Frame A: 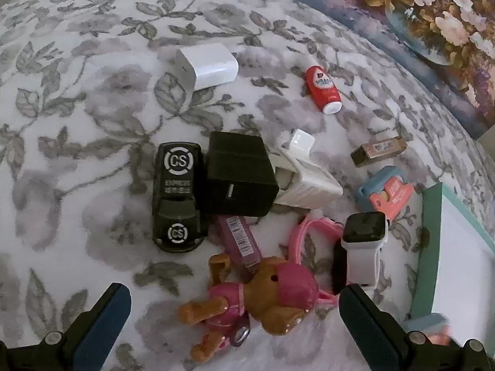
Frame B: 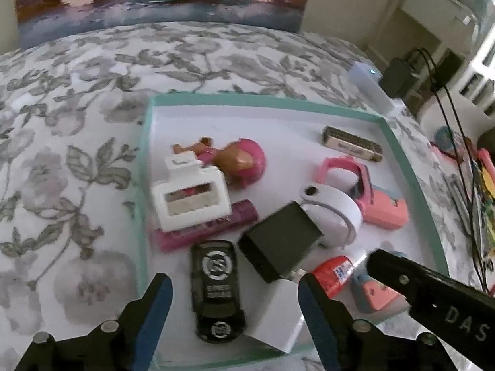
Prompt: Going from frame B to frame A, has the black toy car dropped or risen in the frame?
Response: risen

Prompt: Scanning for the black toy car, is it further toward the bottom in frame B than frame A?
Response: yes

